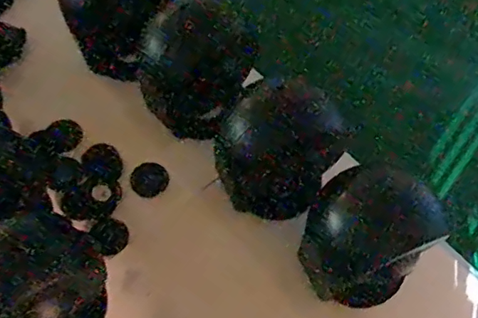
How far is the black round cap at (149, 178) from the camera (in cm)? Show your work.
Opposite edges: (129, 180), (169, 180)
True size ≈ 4.1 cm
Size in pixels = 169 - 129 = 40 px
Focal length ≈ 520 px
Distance = focal length * true size / size in pixels = 520 * 4.1 / 40 = 53.3 cm
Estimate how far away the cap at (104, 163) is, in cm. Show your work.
Opposite edges: (80, 163), (123, 163)
True size ≈ 4.4 cm
Size in pixels = 123 - 80 = 43 px
Distance = focal length * true size / size in pixels = 520 * 4.4 / 43 = 53.2 cm
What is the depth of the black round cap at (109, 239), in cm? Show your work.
Opposite edges: (100, 219), (121, 251)
True size ≈ 3.8 cm
Size in pixels = sqrt((121 - 100)^2 + (251 - 219)^2) = 38 px
Distance = focal length * true size / size in pixels = 520 * 3.8 / 38 = 52.0 cm
